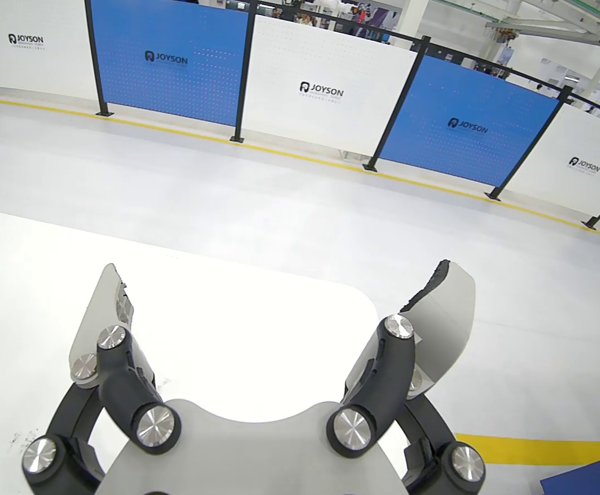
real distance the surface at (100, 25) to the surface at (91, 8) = 0.14 metres.
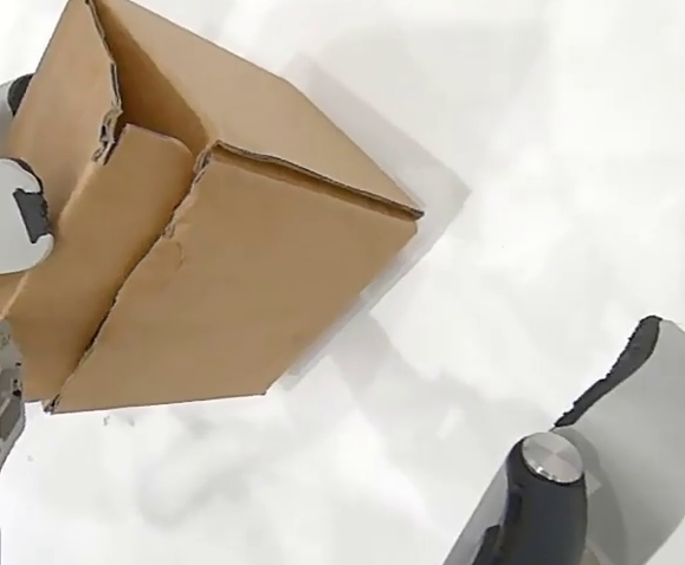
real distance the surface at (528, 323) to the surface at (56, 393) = 0.13 metres.
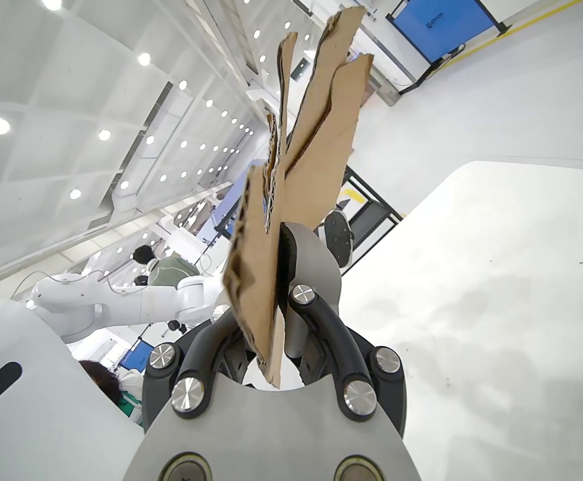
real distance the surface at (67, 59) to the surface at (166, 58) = 1.43 metres.
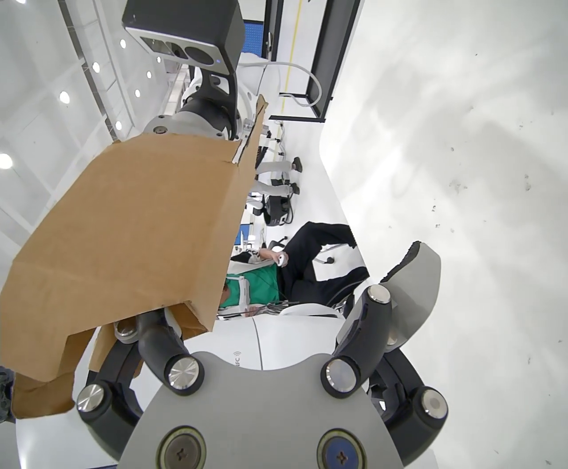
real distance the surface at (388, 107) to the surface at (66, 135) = 4.46 metres.
